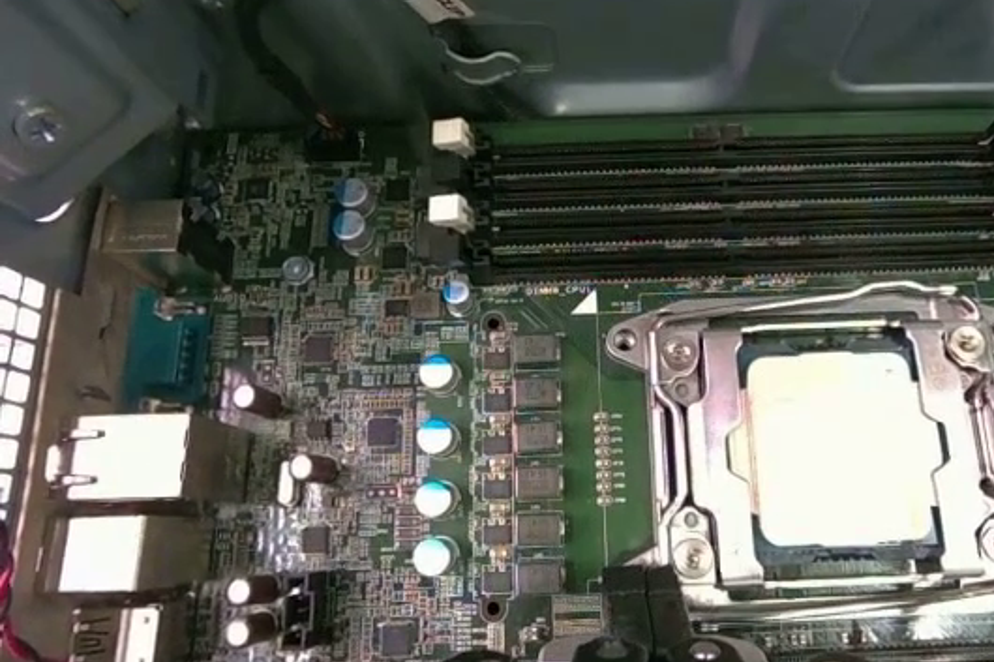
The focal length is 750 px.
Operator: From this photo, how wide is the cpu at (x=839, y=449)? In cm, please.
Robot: 4.5
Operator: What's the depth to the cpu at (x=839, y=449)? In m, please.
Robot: 0.168
